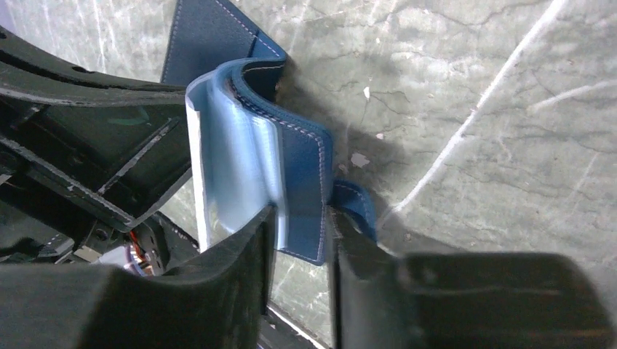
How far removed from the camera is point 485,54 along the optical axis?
93mm

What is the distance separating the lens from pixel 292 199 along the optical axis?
0.130 m

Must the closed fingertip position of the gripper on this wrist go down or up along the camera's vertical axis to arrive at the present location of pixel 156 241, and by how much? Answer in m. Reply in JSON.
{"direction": "down", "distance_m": 0.051}

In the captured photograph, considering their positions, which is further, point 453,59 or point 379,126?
point 379,126

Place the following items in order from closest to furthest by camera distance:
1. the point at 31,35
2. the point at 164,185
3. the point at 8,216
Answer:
the point at 8,216
the point at 164,185
the point at 31,35

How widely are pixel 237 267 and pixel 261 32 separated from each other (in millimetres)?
111

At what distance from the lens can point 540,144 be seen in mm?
91

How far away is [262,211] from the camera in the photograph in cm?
13.1

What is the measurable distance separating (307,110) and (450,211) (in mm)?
74

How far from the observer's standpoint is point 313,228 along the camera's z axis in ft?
0.455

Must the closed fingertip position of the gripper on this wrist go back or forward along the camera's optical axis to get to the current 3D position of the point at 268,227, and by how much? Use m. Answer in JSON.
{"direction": "back", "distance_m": 0.032}

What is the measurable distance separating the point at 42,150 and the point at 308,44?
0.117 m

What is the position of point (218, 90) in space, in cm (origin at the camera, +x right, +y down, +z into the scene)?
(-3.5, -3.0, 11.4)

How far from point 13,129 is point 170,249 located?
23.5 cm

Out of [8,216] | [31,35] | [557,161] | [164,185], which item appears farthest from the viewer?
[31,35]

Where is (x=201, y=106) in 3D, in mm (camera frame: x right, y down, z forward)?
(-43, -25, 120)

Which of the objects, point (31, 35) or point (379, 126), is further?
point (31, 35)

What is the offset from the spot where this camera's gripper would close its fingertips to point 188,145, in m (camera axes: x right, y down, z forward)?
(-0.056, -0.032, 0.006)

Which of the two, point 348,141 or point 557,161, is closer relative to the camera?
point 557,161

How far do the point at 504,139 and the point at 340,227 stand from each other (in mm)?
59

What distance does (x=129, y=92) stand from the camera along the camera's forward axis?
138 millimetres

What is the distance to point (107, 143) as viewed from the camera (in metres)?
0.142

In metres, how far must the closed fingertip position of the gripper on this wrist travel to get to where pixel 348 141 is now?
0.040

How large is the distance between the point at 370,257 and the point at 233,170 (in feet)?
0.227

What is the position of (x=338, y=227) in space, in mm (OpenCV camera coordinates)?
(9, 19, 111)

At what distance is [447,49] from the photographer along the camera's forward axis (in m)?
0.099

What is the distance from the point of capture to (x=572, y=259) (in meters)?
0.096
